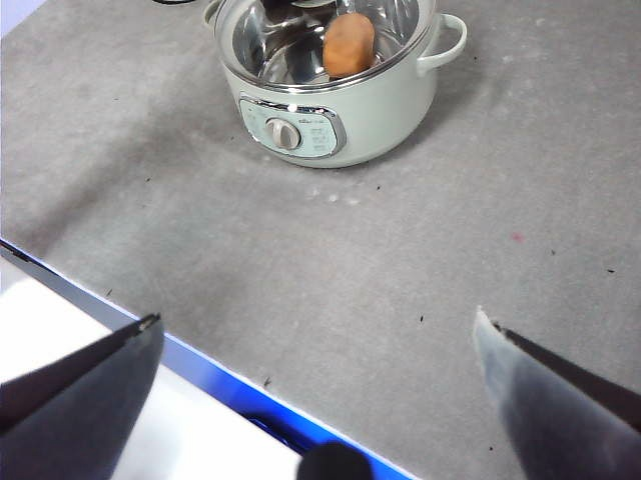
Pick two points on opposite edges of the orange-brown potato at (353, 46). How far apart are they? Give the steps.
Real span ≈ 5.8 cm
Opposite edges: (324, 46), (374, 46)
Span in the image = 374 - 324 = 50 px
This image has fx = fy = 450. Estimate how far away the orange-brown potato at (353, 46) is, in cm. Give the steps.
Depth = focal length * real span / span in the image = 450 * 5.8 / 50 = 52.2 cm
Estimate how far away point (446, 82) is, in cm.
58.8
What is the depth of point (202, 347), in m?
0.461
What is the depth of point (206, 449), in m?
0.413
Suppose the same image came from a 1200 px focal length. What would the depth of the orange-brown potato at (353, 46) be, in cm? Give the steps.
Depth = focal length * real span / span in the image = 1200 * 5.8 / 50 = 139.2 cm
